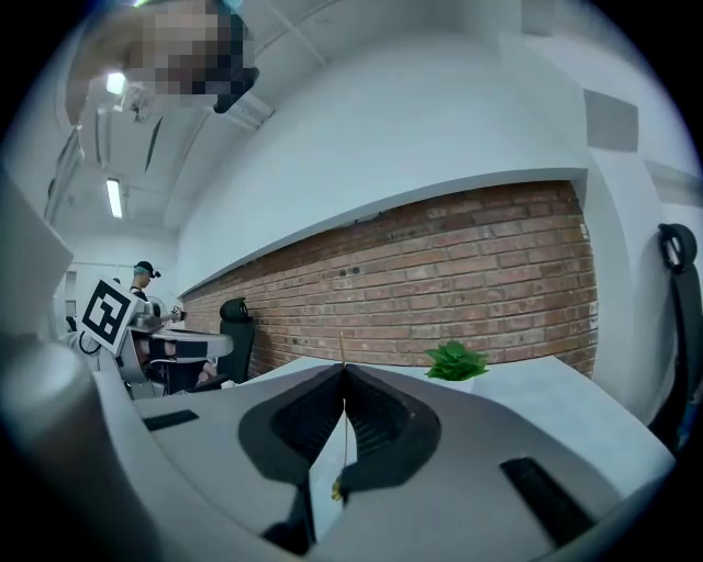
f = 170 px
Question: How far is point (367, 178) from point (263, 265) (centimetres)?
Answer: ~93.2 centimeters

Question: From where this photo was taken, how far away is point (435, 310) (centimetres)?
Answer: It's 59.0 centimeters away.

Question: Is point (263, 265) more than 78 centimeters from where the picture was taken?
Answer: yes

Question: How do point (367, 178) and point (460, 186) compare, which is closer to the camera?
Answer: Point (460, 186) is closest.

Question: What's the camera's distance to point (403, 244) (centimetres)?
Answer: It's roughly 66.1 centimeters from the lens.

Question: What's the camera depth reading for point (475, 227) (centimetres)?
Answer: The depth is 52.6 centimeters.

